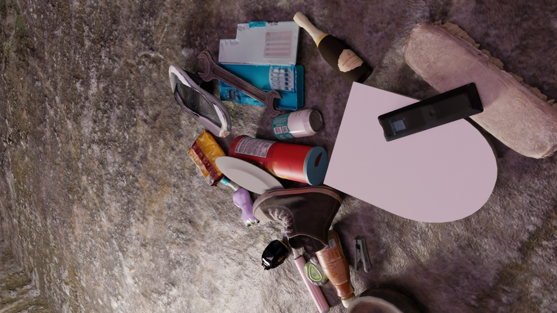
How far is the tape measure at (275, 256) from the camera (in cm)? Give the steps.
Endpoints: (275, 239), (275, 268)
True size ≈ 6.9 cm
Apparent size = 268 − 239 = 29 px
Focal length ≈ 400 px
Depth = focal length × true size / apparent size = 400 × 6.9 / 29 = 95.2 cm
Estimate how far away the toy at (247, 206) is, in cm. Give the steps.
Endpoints: (238, 188), (253, 223)
True size ≈ 9.7 cm
Apparent size = √((253 − 238)² + (223 − 188)²) = 38 px
Depth = focal length × true size / apparent size = 400 × 9.7 / 38 = 102.1 cm
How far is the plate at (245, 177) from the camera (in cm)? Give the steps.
Endpoints: (217, 157), (280, 188)
True size ≈ 16.1 cm
Apparent size = √((280 − 217)² + (188 − 157)²) = 70 px
Depth = focal length × true size / apparent size = 400 × 16.1 / 70 = 92.0 cm
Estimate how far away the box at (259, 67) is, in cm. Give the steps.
Endpoints: (261, 21), (261, 105)
True size ≈ 18.3 cm
Apparent size = 105 − 21 = 84 px
Depth = focal length × true size / apparent size = 400 × 18.3 / 84 = 87.1 cm
